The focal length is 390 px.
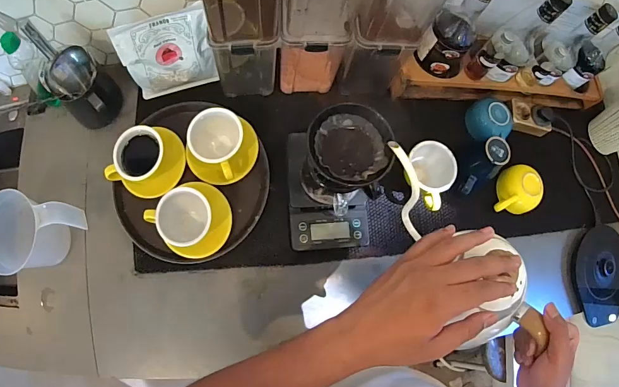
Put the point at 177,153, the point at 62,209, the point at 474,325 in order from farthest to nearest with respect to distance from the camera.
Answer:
the point at 177,153
the point at 62,209
the point at 474,325

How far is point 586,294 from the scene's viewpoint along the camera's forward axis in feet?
2.135

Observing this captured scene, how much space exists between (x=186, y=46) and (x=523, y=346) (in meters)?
0.620

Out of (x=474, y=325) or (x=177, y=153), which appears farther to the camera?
(x=177, y=153)

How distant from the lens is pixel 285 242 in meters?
0.624

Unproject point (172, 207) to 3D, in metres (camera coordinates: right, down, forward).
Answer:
(-0.219, 0.022, 0.590)

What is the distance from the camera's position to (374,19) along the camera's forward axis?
512 mm

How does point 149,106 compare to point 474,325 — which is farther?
point 149,106

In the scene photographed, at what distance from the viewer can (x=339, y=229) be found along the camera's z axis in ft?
2.372

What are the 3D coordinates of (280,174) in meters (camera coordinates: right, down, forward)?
(-0.048, -0.031, 0.644)

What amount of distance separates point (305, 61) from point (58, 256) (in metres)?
0.554

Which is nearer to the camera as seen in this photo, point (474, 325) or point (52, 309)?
point (474, 325)

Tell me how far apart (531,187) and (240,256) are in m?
0.538

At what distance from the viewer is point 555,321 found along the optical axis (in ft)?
1.033

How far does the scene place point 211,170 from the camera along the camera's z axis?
62.5cm

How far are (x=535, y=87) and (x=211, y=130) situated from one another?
0.632 metres

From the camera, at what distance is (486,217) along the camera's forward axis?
0.673 m

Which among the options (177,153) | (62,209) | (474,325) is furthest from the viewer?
(177,153)

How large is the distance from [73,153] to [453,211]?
2.364ft

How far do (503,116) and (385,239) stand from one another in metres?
0.330

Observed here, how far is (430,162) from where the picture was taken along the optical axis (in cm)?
65.8

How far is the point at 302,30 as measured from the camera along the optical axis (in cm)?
51.3

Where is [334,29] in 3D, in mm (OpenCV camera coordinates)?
(33, -234, 517)
